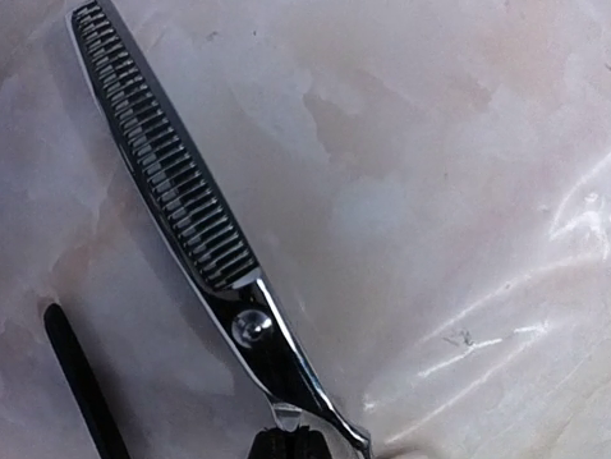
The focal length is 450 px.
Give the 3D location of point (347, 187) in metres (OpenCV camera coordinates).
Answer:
(0.009, -0.009, 0.093)

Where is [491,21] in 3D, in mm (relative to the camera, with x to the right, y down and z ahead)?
(41, -45, 86)

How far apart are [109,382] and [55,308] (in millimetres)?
23

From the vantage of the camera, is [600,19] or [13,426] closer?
[600,19]

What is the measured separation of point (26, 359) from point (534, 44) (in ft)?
0.488

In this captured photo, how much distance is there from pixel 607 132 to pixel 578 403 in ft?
0.233

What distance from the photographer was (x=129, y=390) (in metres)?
0.103

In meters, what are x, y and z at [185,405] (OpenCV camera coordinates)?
(-0.029, 0.044, 0.103)

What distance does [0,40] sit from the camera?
0.088 meters

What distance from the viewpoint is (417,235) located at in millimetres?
95

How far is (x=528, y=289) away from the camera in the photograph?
96 millimetres

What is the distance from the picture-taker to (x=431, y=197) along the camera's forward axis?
3.67 inches

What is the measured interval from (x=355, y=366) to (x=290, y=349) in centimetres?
1.6

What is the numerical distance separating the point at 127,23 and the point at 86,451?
113mm

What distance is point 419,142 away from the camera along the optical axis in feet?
0.299

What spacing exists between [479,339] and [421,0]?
7.7 cm

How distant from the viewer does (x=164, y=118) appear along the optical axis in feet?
0.287

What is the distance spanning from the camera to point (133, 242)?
0.096 m

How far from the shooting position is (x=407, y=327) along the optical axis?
0.098m
